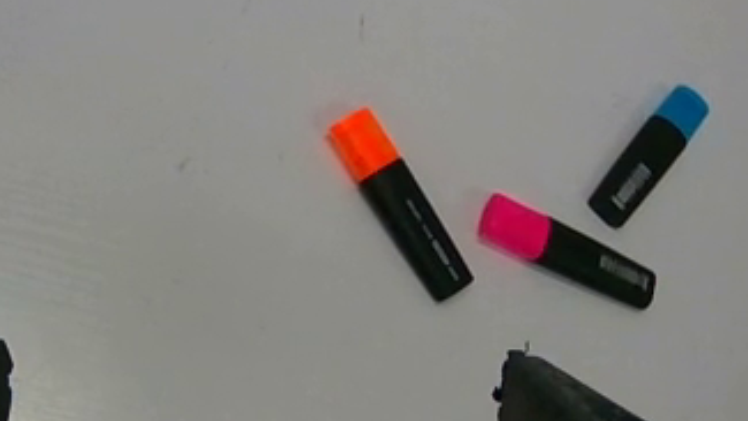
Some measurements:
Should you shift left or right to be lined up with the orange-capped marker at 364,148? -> Right
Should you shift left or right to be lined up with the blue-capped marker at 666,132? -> Right
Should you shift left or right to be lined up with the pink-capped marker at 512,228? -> Right
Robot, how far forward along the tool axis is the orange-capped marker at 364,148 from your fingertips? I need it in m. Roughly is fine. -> 0.25 m
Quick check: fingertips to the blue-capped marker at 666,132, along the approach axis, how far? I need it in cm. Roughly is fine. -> 31 cm
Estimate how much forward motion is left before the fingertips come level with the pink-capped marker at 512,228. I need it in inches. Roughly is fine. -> 9 in
